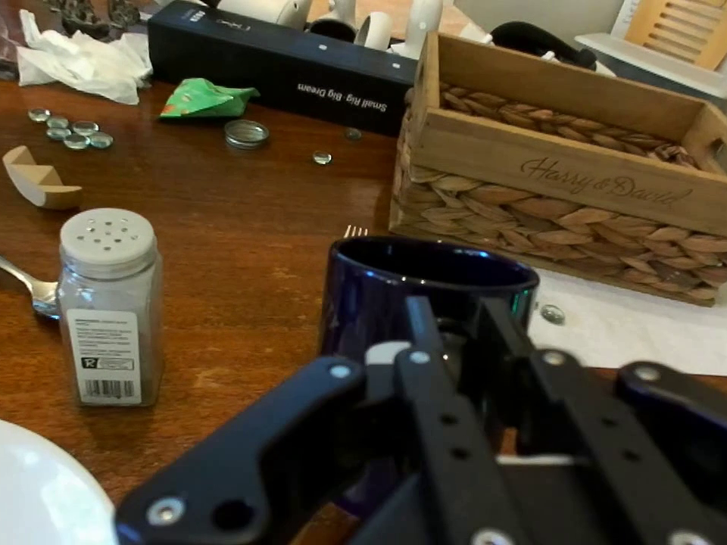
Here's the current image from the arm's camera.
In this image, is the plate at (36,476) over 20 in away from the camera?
no
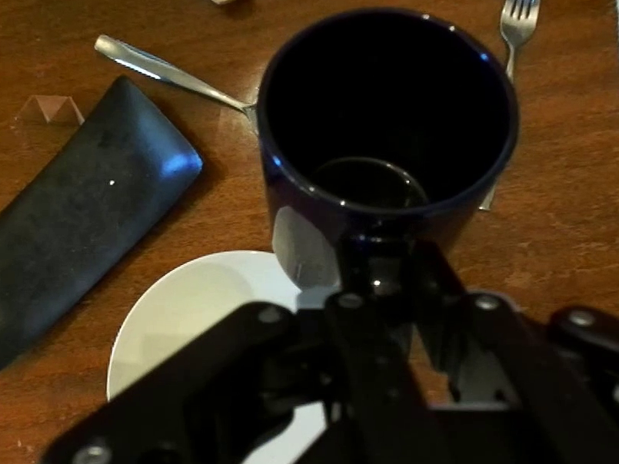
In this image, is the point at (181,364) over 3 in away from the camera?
yes
